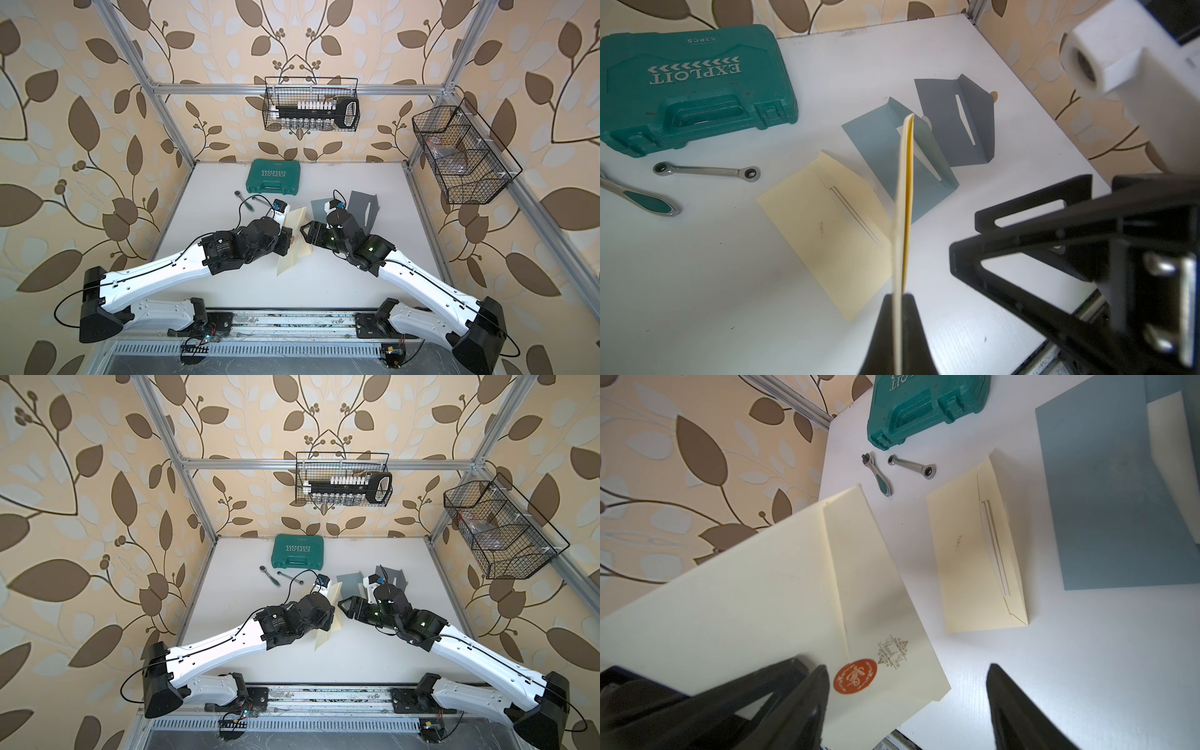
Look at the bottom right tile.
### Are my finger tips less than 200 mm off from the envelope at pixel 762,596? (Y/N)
Y.

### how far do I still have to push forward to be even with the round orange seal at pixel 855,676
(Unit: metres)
Roughly 0.044 m.

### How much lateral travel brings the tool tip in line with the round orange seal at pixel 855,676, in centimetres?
3.9 cm to the left.

